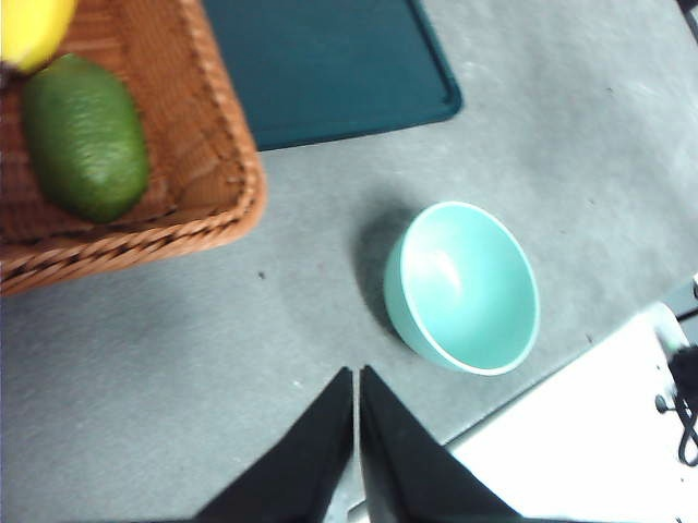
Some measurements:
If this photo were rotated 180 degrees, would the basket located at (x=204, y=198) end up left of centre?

No

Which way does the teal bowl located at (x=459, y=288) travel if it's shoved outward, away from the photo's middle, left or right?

Right

